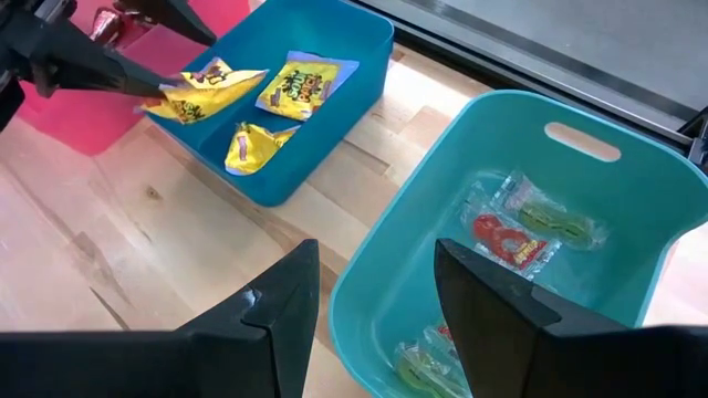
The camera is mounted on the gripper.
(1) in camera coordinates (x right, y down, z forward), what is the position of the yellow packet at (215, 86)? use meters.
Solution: [-0.091, -0.074, 0.238]
